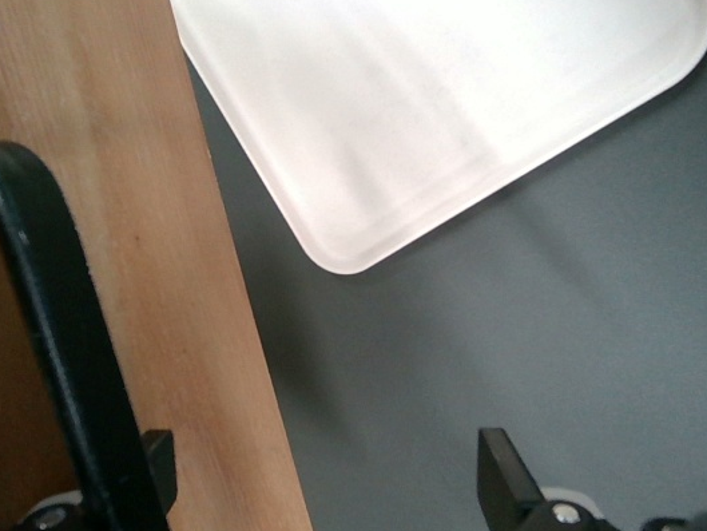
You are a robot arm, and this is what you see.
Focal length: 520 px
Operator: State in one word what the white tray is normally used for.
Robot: Carrying
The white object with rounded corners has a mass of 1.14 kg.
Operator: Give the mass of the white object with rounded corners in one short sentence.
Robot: Its mass is 1.14 kg.
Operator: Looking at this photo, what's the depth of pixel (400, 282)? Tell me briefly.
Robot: Roughly 35.1cm.
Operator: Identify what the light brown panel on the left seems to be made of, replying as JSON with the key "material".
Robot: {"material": "wood"}
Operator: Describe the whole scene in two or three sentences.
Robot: A white tray with rounded corners sits at the top right over a plain grey surface. On the left is a light brown wooden panel with a long black bar in front of it. Parts of a black gripper show along the bottom edge.
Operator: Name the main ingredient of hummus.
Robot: Chickpeas
